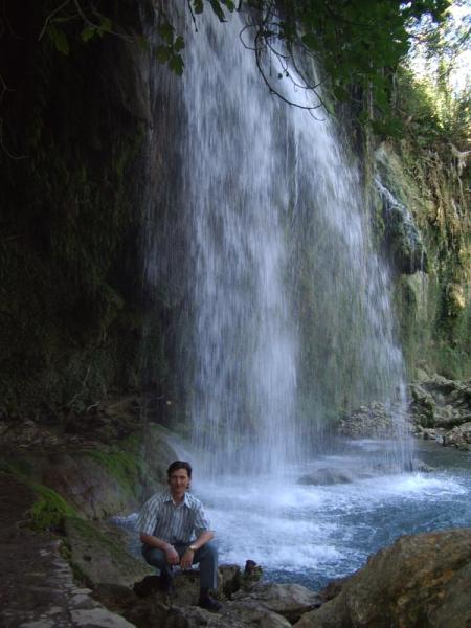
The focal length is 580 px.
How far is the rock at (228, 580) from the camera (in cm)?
460.2
